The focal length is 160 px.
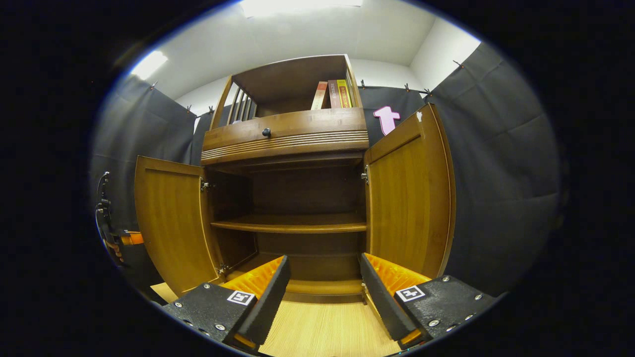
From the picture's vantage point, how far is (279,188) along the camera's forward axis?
34.33 inches

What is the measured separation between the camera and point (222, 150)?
0.45m

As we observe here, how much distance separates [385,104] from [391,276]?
1.30m

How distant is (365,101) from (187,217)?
134.3 cm

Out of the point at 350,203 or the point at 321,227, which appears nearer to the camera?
the point at 321,227

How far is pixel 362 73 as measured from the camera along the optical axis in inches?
67.63

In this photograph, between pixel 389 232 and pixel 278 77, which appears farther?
pixel 278 77

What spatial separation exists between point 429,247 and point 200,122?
174.8 cm

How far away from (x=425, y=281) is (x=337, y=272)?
2.313 feet

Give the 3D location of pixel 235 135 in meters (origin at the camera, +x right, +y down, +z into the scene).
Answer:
(-0.276, -0.176, 0.456)

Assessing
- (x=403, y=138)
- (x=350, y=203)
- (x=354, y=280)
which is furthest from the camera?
(x=350, y=203)

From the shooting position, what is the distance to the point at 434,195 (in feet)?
0.50

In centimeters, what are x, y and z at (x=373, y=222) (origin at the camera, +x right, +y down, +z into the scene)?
(14.7, 12.2, 39.5)

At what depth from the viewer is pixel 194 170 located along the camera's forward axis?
0.44 meters

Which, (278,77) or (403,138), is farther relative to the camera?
(278,77)

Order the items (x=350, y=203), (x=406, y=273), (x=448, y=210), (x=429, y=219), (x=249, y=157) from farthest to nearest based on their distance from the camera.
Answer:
1. (x=350, y=203)
2. (x=249, y=157)
3. (x=429, y=219)
4. (x=448, y=210)
5. (x=406, y=273)

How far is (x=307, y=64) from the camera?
1.905 ft

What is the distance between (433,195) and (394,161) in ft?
0.41

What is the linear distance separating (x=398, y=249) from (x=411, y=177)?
0.500 ft

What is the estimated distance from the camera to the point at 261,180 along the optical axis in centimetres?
88.6

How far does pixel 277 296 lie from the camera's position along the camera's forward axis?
90 mm

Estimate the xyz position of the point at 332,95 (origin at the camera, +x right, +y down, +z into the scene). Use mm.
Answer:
(63, -447, 625)

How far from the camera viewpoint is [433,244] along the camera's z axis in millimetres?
142
